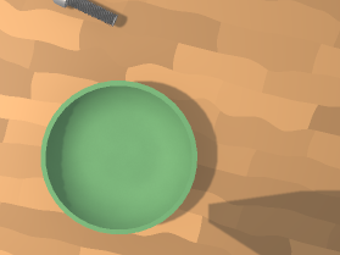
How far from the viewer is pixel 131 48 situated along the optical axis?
9.14 inches

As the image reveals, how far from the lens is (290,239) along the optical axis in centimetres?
26.2

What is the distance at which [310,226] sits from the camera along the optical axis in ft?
0.86

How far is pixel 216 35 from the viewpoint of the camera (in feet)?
0.78

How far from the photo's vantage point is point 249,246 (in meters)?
0.26

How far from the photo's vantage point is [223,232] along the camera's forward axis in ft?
0.84

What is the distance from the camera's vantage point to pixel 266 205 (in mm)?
257

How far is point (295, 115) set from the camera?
0.826ft

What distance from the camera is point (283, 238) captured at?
0.856 feet
